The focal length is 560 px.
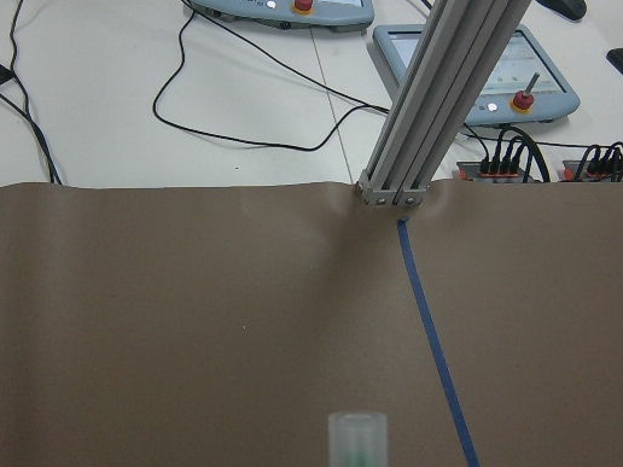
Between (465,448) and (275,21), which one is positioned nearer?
(465,448)

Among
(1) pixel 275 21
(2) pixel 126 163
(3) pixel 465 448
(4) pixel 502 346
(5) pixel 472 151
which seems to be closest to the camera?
(3) pixel 465 448

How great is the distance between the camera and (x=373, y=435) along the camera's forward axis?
0.495 ft

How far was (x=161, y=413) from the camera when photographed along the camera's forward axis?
43.2 centimetres

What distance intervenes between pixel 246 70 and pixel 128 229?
1.317 ft

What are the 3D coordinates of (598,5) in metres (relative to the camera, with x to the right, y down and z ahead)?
(0.600, -0.478, 1.152)

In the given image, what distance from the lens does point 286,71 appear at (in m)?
0.844

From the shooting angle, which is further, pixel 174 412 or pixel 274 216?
pixel 274 216

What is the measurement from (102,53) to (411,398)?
63.3cm

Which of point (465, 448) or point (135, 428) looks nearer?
point (135, 428)

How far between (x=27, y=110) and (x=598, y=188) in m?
0.712

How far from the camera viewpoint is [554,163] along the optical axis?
2.757ft

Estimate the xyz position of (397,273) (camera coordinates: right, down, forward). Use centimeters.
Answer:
(8.4, 3.9, 54.4)

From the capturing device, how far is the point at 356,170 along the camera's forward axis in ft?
2.479

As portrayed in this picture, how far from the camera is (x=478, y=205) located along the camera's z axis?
0.615 m

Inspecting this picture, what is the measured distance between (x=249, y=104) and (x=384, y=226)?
32.5 centimetres

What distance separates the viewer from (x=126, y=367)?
44.6 cm

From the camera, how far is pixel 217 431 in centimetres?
43.2

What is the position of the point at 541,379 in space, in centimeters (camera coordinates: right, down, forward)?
(20.9, 13.3, 51.0)

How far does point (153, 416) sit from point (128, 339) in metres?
0.067

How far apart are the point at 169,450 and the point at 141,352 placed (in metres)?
0.081

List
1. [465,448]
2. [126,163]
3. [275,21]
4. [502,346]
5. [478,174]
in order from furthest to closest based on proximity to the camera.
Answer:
[275,21]
[478,174]
[126,163]
[502,346]
[465,448]

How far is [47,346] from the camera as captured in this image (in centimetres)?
44.4
